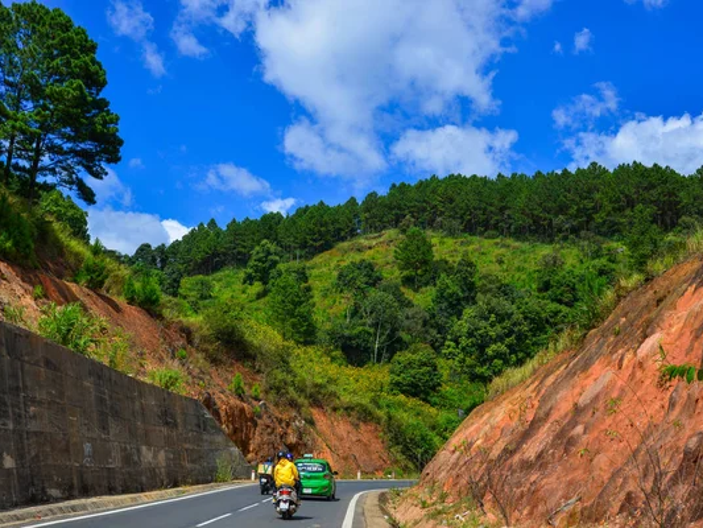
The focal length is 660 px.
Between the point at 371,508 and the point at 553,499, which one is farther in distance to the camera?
the point at 371,508

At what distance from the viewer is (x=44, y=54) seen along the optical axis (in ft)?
96.9

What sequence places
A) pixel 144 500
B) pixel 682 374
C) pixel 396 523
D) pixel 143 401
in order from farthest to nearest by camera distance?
pixel 143 401 → pixel 144 500 → pixel 396 523 → pixel 682 374

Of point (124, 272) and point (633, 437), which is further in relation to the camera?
point (124, 272)

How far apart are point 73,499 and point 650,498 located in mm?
11694

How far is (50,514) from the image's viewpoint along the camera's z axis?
38.9 ft

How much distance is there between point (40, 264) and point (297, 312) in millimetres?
47573

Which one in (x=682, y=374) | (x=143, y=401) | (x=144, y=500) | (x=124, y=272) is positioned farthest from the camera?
(x=124, y=272)

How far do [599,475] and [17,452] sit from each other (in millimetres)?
10012

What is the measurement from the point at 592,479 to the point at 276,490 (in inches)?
345

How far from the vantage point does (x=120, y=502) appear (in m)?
15.2

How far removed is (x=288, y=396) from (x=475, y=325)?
49.3 feet

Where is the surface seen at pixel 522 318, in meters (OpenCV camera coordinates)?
(12.89, 4.12, 50.11)

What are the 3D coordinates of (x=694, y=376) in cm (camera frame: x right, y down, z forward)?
(394, 130, 769)

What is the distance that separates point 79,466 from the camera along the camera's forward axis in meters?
14.6

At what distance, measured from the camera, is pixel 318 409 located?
49.3 meters

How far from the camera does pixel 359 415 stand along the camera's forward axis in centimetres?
5314

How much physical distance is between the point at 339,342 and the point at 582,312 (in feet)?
207

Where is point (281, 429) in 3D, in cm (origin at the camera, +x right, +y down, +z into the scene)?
(-419, 992, 3969)

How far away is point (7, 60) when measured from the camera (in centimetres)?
2893

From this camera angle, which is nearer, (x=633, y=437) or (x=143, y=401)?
(x=633, y=437)

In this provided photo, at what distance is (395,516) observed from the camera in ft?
49.5

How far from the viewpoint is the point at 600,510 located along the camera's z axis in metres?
7.19
